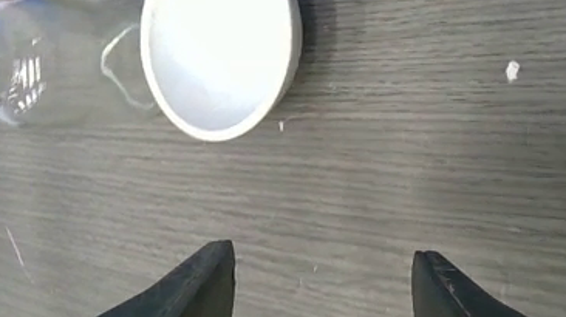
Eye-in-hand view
remaining stroke from the jaw tips to the small white dish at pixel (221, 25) (millimeters)	83
lateral move to align with the small white dish (millimeters; positive means right)	-33
